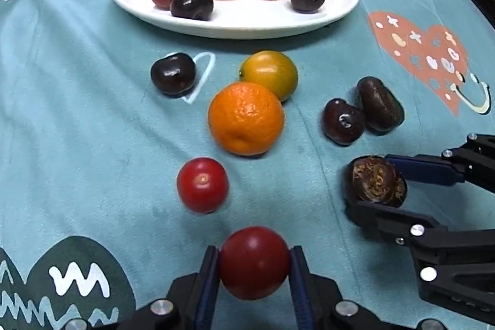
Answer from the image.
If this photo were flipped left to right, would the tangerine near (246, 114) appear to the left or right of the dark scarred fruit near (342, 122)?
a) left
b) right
b)
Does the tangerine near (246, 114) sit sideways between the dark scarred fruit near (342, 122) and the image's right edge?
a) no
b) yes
a)
